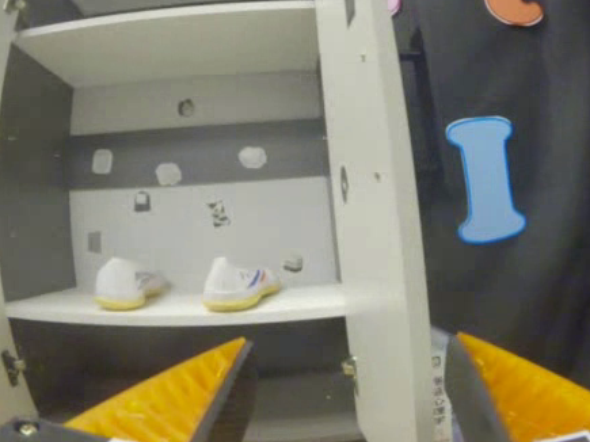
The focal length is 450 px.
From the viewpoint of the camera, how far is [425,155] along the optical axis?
88.9 centimetres

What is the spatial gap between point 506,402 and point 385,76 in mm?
223

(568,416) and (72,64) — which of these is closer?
(568,416)

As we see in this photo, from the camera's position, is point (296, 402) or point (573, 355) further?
point (573, 355)

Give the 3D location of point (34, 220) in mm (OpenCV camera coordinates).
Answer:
(-436, 15, 636)

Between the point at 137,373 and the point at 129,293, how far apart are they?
33.0 centimetres

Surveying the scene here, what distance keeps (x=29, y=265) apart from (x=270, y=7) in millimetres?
584

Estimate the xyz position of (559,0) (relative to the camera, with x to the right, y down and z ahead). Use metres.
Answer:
(0.679, -0.631, 0.832)

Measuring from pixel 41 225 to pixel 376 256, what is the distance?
1.960 ft

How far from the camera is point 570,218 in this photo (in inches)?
33.47

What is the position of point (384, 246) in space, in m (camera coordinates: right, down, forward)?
(0.061, 0.020, 0.294)

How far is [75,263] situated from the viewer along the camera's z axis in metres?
0.774

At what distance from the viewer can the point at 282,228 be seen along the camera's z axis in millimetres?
789

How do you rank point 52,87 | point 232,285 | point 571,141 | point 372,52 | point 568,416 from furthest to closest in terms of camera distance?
point 571,141
point 52,87
point 232,285
point 372,52
point 568,416

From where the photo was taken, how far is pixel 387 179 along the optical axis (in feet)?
0.883

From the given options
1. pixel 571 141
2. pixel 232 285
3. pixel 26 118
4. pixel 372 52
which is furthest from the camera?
pixel 571 141

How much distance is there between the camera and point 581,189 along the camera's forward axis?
84.0cm

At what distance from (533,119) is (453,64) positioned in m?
0.241

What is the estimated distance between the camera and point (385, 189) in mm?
276

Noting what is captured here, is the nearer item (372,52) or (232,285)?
(372,52)

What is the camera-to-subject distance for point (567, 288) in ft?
2.872

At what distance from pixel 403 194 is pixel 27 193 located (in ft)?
2.018

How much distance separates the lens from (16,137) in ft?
1.871
